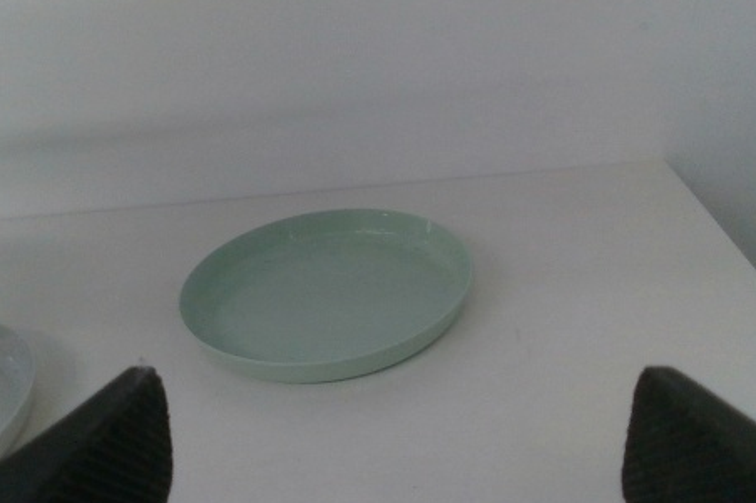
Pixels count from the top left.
end effector advance needed to reach the green bowl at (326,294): 34 cm.
the green bowl L/R of the fingertips: Left.
